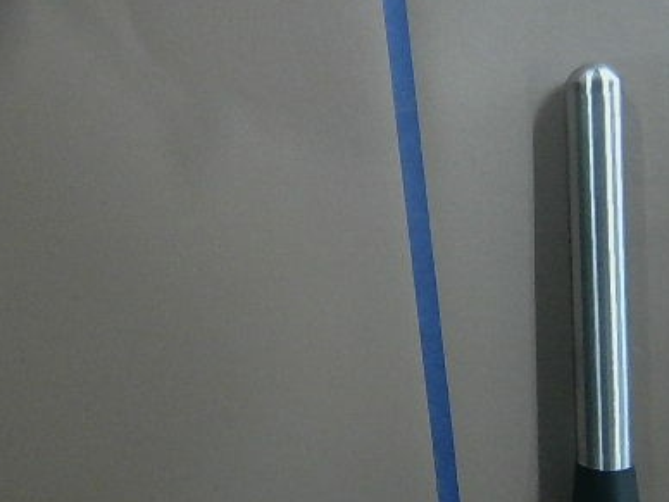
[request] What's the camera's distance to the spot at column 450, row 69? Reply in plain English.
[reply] From where the picture was taken, the spot at column 450, row 69 is about 34.5 cm away.
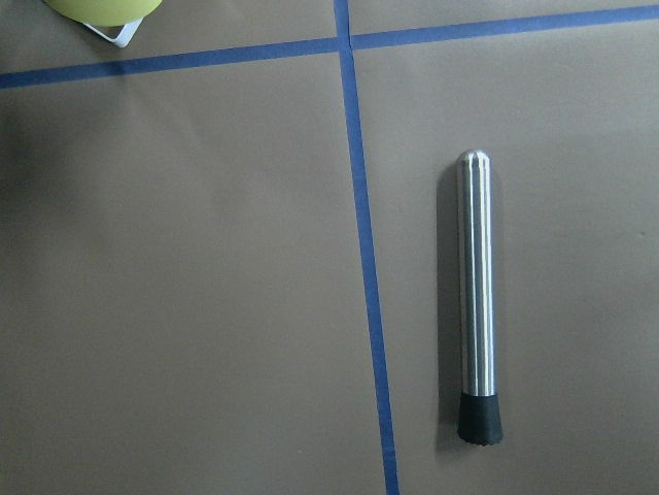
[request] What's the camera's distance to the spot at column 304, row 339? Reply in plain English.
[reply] From where the picture was taken, the spot at column 304, row 339 is about 35.4 cm away.
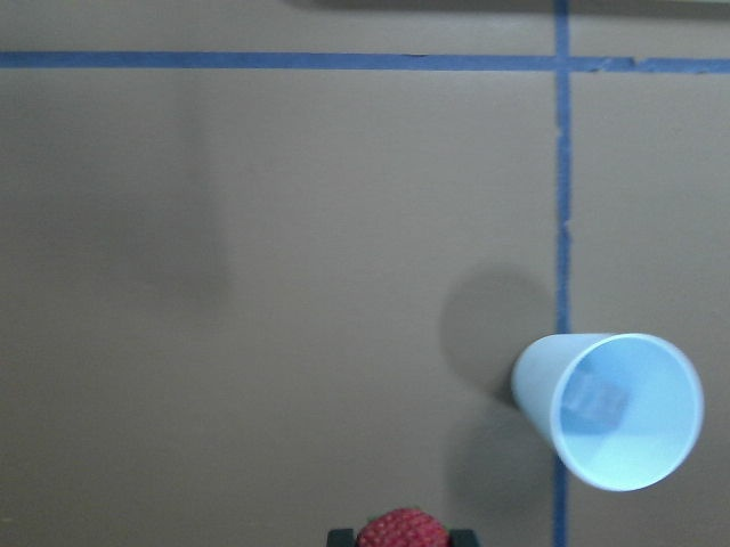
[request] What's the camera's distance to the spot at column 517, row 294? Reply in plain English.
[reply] From where the picture was taken, the spot at column 517, row 294 is about 34.1 cm away.
